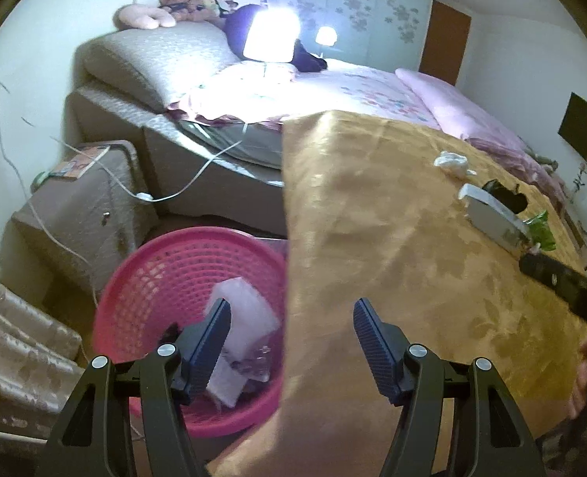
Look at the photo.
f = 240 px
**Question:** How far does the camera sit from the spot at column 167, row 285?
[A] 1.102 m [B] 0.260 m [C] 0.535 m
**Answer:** [B] 0.260 m

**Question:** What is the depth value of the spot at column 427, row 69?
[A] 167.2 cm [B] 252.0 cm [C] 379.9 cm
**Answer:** [B] 252.0 cm

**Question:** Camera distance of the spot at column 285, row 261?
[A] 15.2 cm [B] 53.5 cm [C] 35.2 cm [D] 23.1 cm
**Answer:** [D] 23.1 cm

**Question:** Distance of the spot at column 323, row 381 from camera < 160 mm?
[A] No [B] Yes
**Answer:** [B] Yes

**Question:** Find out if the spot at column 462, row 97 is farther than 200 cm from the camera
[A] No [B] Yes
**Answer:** [A] No

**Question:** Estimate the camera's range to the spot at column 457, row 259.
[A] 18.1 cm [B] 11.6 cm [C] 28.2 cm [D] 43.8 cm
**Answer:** [A] 18.1 cm

